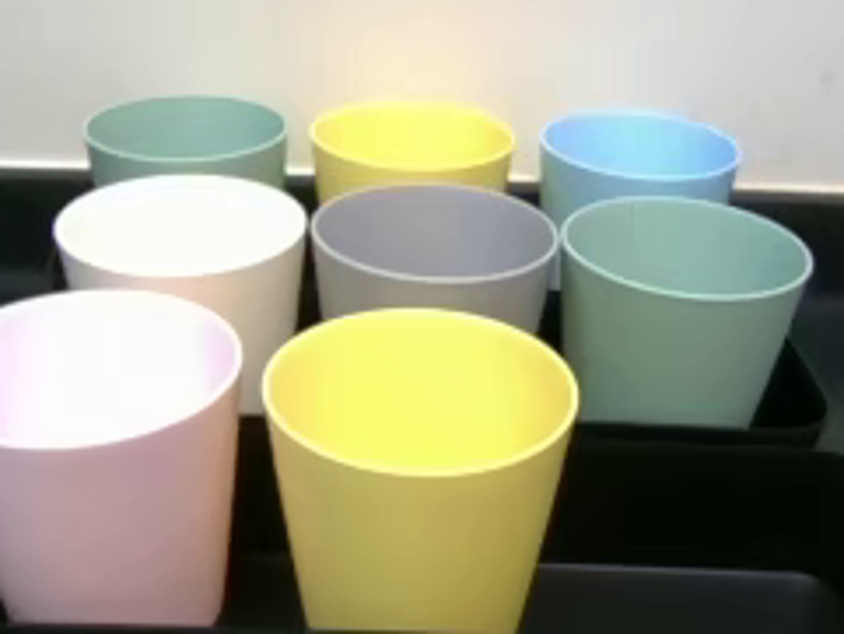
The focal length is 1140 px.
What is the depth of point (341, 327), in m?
0.289
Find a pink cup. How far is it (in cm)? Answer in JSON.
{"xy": [82, 460], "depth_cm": 24.8}
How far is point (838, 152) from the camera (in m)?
0.491
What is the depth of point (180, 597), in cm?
29.2
